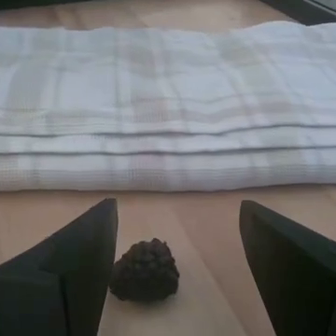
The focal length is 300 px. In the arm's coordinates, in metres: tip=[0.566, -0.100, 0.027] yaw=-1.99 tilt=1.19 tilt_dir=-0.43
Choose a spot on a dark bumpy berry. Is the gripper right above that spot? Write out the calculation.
Dark bumpy berry: pixel (144, 271)
Spot straight below the gripper: (174, 260)
Gap right in the picture ~ -0.013 m
Gap up in the picture ~ -0.013 m
Picture right, in the arm's axes = (cos(yaw), sin(yaw)) = (cos(-1.99), sin(-1.99)) = (-0.407, -0.913)
Picture up, in the arm's axes = (-sin(yaw), cos(yaw)) = (0.913, -0.407)
Move = gap right * picture right + gap up * picture up = -0.013 * (-0.407, -0.913) + (-0.013) * (0.913, -0.407) = (-0.007, 0.017) m
New position = tip + move = (0.566, -0.100) + (-0.007, 0.017) = (0.559, -0.083) m
Distance to move = sqrt((-0.007)**2 + 0.017**2) = 0.018 m
Lined up (within 0.02 m)? 0.018 < 0.02, so yes
